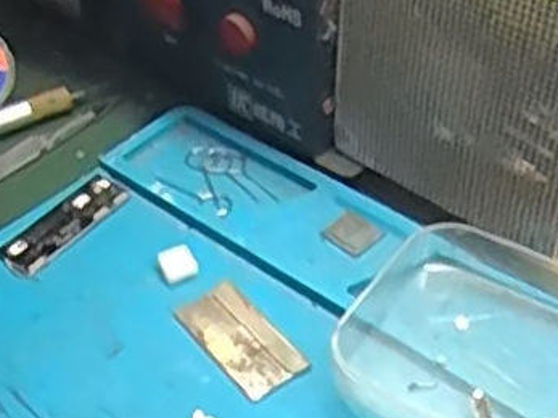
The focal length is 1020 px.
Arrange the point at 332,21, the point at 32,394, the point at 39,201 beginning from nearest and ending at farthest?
the point at 32,394, the point at 332,21, the point at 39,201

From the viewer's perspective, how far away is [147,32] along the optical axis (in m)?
0.343

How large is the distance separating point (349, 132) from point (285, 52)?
3.4 centimetres

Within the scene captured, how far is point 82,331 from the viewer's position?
0.928 feet

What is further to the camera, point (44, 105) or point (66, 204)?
point (44, 105)

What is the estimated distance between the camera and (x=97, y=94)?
14.37 inches

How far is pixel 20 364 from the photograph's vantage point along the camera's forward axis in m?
0.273

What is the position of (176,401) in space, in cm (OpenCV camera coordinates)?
(-2.7, 5.0, 26.4)

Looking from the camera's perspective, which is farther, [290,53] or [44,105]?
[44,105]

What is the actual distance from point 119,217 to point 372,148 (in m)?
0.082

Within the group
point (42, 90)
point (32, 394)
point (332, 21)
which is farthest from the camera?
point (42, 90)

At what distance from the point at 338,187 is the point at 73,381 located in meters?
0.102

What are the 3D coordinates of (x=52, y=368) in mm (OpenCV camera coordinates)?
(-61, 43, 273)

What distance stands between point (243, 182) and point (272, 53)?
0.146ft

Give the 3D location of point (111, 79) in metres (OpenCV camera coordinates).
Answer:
(-0.061, -0.047, 0.368)

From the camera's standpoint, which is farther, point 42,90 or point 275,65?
point 42,90

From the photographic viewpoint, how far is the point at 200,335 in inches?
11.05

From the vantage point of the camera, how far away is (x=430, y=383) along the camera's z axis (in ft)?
0.858

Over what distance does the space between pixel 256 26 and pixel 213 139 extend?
5.2cm

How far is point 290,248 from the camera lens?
0.301 metres

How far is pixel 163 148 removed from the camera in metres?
0.339

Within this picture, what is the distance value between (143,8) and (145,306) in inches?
4.15

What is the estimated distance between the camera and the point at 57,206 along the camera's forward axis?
322 mm
